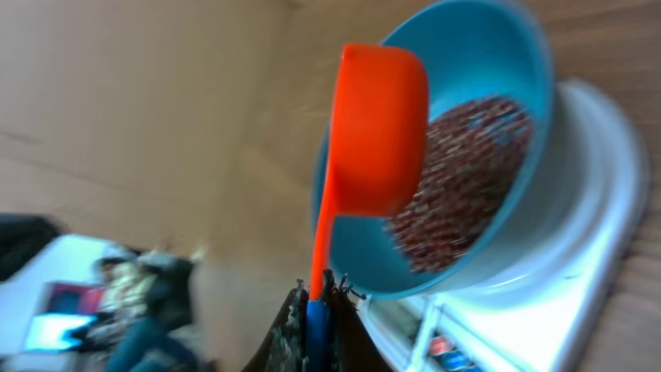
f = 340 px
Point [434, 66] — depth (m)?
About 0.227 meters

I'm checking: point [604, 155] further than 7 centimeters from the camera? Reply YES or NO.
YES

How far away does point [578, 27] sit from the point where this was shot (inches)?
About 8.8 inches

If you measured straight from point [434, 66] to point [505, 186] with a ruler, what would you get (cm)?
About 9.5 centimeters

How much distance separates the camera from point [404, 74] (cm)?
About 10.3 centimeters

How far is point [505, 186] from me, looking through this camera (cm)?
About 18.5 centimeters

